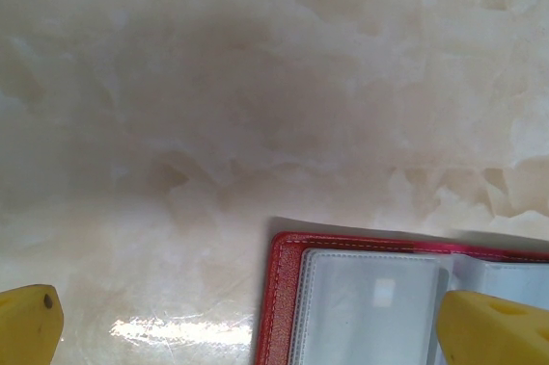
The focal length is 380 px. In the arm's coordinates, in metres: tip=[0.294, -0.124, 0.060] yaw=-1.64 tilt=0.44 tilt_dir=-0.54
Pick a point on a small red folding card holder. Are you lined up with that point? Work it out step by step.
Small red folding card holder: pixel (288, 247)
Spot straight below the gripper: (222, 252)
Error right in the picture ≈ 0.025 m
Error up in the picture ≈ 0.002 m
Picture right, in the arm's axes = (cos(yaw), sin(yaw)) = (cos(-1.64), sin(-1.64)) = (-0.069, -0.998)
Picture up, in the arm's axes = (-sin(yaw), cos(yaw)) = (0.998, -0.069)
Move = error right × picture right + error up × picture up = 0.025 × (-0.069, -0.998) + 0.002 × (0.998, -0.069) = (0.000, -0.025) m
Target = tip + move = (0.294, -0.124) + (0.000, -0.025) = (0.294, -0.149) m
Length of the move = √(0.000² + (-0.025)²) = 0.025 m
Lined up (within 0.02 m)? 0.025 ≥ 0.02, so no
